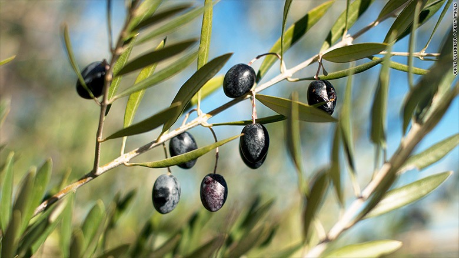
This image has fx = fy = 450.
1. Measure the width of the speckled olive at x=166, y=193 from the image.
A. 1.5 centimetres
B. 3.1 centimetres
A.
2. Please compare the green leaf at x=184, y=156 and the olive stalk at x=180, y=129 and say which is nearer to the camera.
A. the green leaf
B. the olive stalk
A.
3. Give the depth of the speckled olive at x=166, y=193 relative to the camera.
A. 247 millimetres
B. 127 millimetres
A.
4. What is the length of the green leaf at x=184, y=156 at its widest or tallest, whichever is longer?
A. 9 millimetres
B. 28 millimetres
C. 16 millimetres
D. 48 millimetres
D.
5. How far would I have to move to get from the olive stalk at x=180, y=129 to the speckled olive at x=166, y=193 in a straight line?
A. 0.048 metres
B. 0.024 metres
A.
